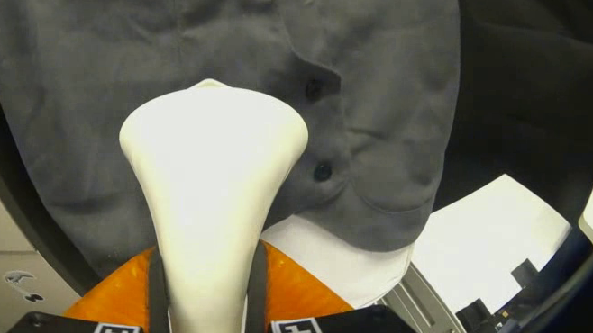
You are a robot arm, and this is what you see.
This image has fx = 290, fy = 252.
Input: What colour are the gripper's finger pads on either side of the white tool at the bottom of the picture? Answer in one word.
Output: Orange
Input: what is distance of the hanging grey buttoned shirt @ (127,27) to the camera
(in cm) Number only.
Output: 15.2
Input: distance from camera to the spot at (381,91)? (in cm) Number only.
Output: 24.2
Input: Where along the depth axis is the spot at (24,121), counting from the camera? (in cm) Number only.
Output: 14.0
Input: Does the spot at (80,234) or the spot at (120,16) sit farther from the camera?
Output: spot at (80,234)
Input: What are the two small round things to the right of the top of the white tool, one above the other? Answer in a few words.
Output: Buttons
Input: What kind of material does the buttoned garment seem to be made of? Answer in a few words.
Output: Woven fabric
